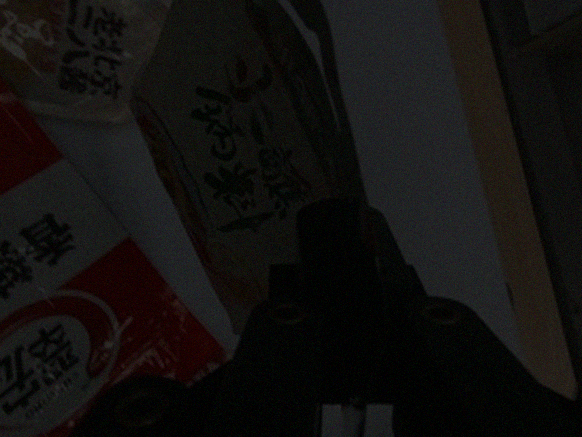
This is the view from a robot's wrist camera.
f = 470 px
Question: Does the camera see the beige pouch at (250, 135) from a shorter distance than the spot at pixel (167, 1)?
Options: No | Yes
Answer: Yes

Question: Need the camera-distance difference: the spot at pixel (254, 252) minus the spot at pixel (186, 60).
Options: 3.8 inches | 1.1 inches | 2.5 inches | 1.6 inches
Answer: 1.1 inches

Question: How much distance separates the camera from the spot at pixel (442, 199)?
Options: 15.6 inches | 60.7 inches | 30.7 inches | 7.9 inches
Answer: 15.6 inches

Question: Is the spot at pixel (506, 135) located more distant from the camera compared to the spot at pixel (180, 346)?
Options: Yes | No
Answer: Yes

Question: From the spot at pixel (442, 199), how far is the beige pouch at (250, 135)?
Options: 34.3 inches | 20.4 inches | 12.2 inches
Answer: 12.2 inches

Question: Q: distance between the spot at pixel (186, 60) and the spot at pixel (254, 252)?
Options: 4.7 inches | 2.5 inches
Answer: 2.5 inches

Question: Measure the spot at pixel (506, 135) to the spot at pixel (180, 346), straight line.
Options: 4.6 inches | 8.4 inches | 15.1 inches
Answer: 15.1 inches

